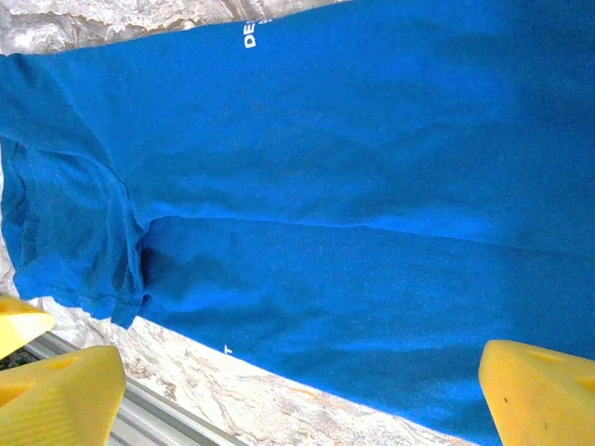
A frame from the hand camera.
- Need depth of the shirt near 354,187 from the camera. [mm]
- I'd estimate 195 mm.
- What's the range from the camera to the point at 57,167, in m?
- About 0.320 m from the camera.
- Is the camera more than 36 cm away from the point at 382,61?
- no
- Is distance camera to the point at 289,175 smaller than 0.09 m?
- no
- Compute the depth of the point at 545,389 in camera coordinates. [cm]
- It's roughly 7.1 cm from the lens.
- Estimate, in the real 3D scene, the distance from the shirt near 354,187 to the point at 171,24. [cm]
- It comes to 17.5 cm.
